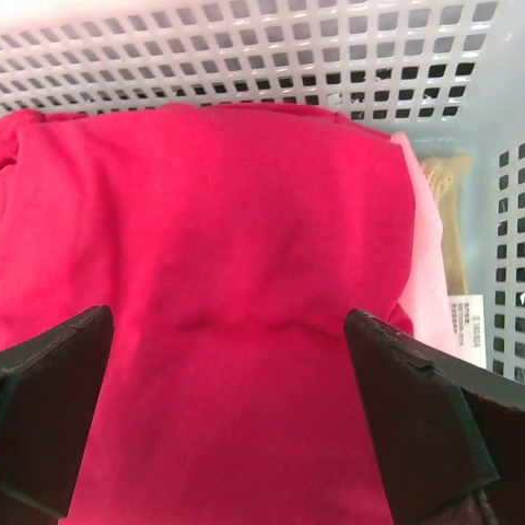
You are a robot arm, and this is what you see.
The white label lies to the gripper's right.
From the fingertips, the distance to the crimson-red t-shirt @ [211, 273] comes to 3cm.
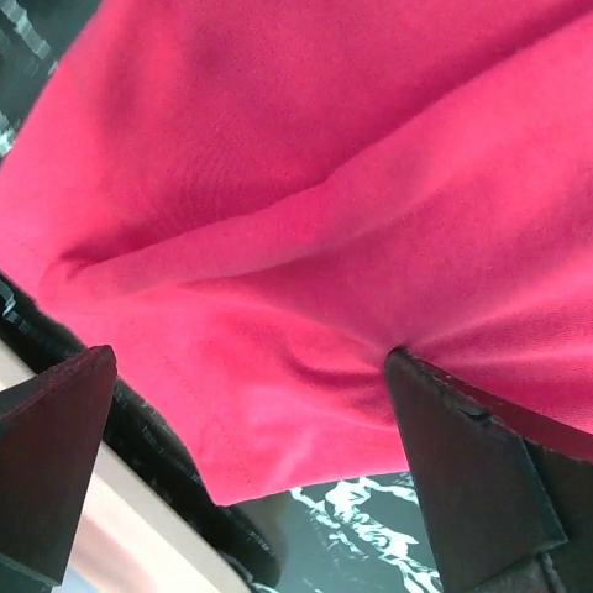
From the fingertips, the distance to the hem @ [251, 371] comes to 2cm.
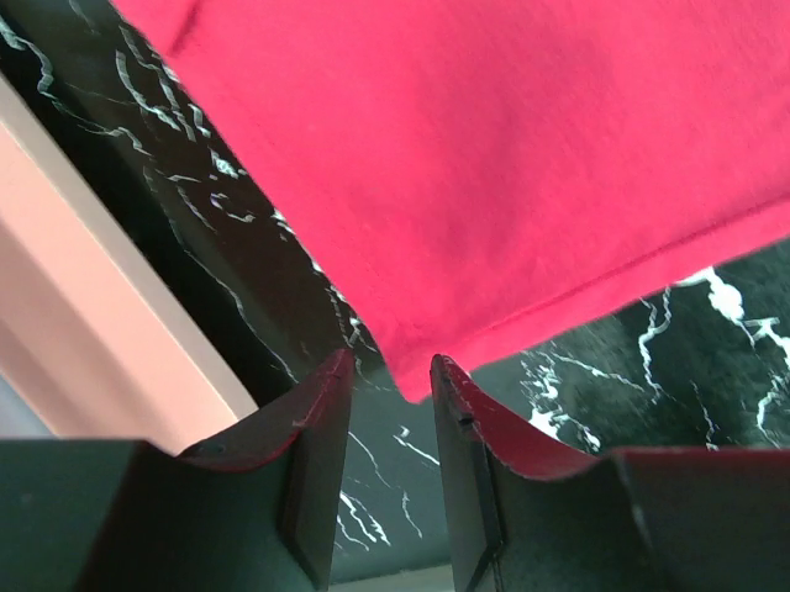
From the fingertips, the distance to the crimson-red soft cloth short-sleeved t-shirt @ [494, 185] comes to 7cm.
